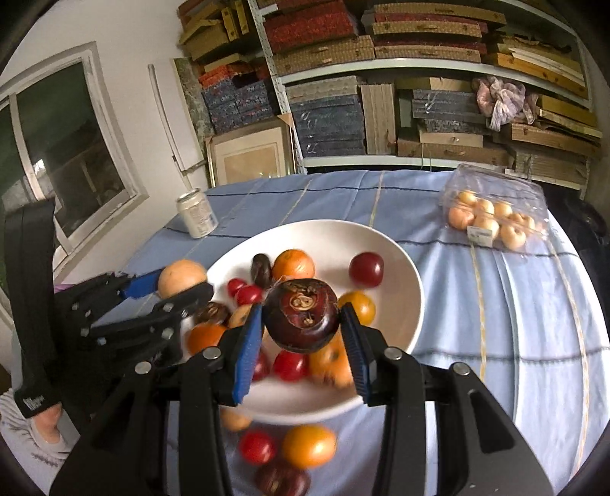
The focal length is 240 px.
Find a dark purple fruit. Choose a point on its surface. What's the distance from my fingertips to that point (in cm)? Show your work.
Where the fingertips would meet: at (303, 315), depth: about 12.9 cm
Dark purple fruit: at (301, 319), depth: about 10.4 cm
Ahead = object depth - fingertip depth = 10.4 - 12.9 = -2.5 cm
Right of the fingertips: about -0.1 cm
Down from the fingertips: about -0.6 cm
Distance = sqrt(ahead^2 + right^2 + down^2) = sqrt((-2.5)^2 + (-0.1)^2 + (-0.6)^2) = 2.6 cm
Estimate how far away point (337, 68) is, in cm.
87.4
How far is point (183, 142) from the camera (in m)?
1.28
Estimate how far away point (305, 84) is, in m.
1.02
